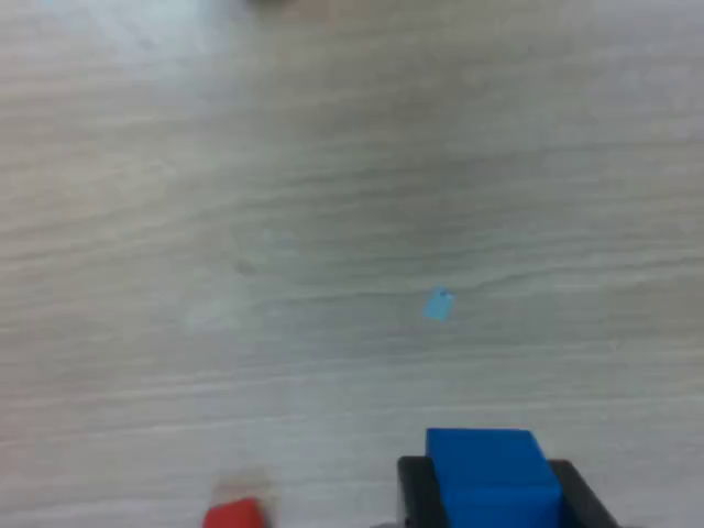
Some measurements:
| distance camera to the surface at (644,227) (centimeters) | 28 |
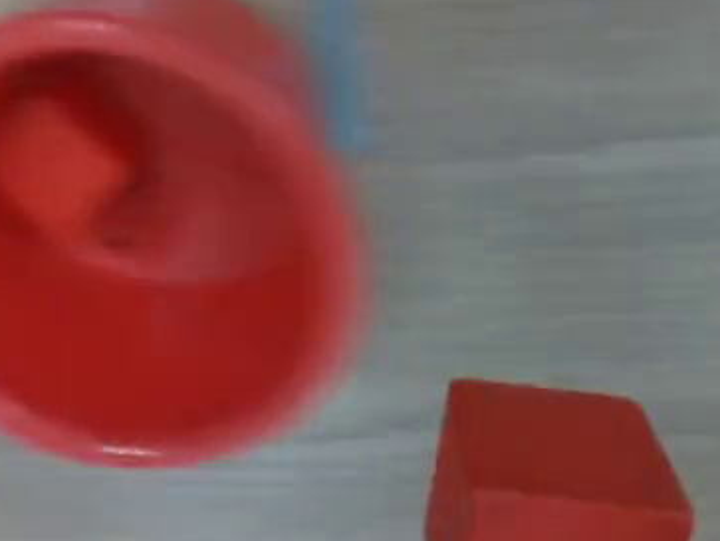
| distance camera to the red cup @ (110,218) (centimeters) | 29 |
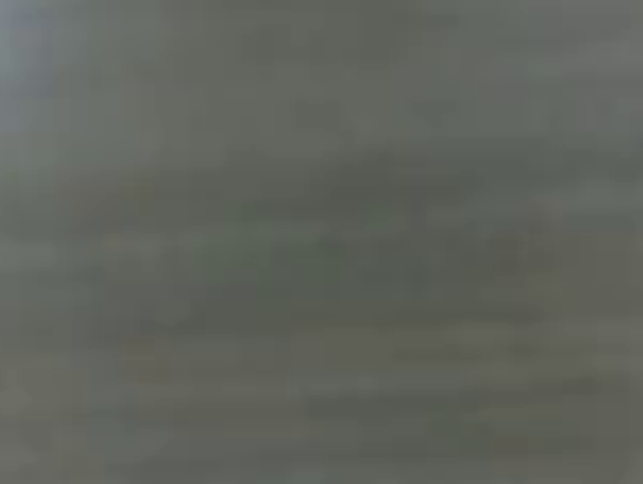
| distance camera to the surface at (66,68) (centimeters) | 20 |
